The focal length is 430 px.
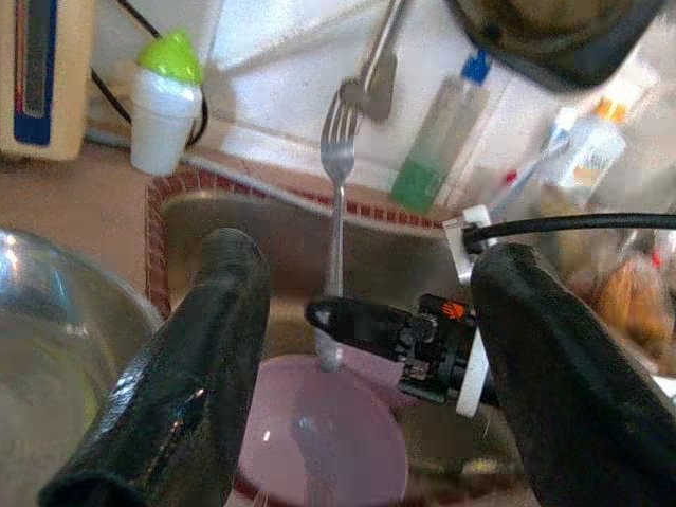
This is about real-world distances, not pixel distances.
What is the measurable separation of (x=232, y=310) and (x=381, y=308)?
0.199 metres

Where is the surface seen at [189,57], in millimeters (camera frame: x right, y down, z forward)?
(-118, -155, 338)

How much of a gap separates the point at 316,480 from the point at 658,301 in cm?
42.8

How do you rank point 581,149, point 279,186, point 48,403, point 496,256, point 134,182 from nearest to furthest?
point 496,256, point 48,403, point 134,182, point 279,186, point 581,149

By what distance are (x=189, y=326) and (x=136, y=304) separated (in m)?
0.131

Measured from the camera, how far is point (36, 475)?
5.61 inches

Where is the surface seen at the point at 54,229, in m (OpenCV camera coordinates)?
(-0.169, -0.014, 0.253)

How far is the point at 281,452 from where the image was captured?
338 millimetres

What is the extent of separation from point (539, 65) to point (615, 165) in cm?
22.6

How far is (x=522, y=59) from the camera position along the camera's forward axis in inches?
21.04

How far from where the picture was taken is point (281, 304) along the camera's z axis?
1.640ft

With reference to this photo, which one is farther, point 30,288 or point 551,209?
point 551,209

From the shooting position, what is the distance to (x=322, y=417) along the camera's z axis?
1.227 feet

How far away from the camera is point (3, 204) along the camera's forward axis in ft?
0.830

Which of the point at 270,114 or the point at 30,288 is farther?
the point at 270,114

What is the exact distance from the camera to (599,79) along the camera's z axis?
573 millimetres

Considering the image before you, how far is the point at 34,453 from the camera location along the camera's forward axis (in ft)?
0.486
